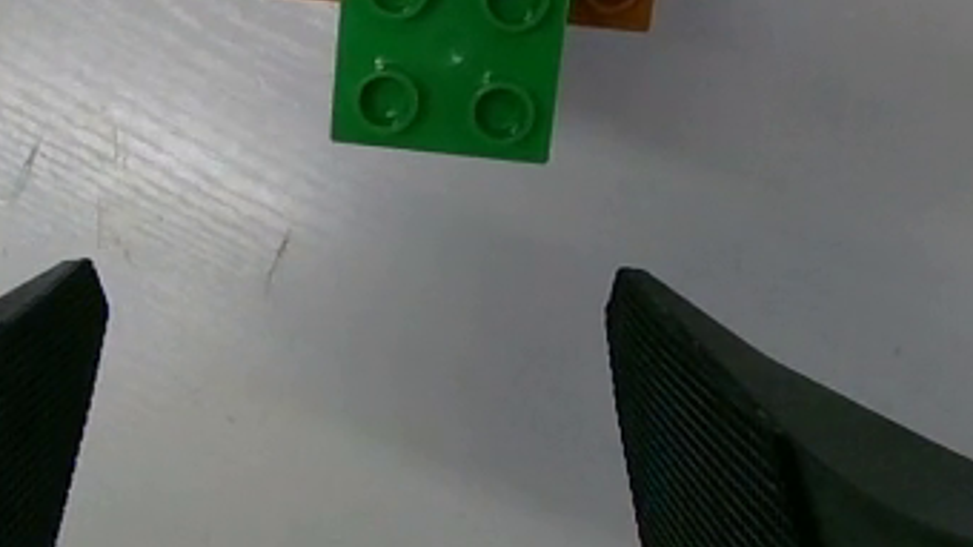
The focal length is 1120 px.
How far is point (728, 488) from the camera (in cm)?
9.5
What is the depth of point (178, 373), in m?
0.28
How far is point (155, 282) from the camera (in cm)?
27.1
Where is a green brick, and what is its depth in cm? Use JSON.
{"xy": [453, 41], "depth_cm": 15.6}
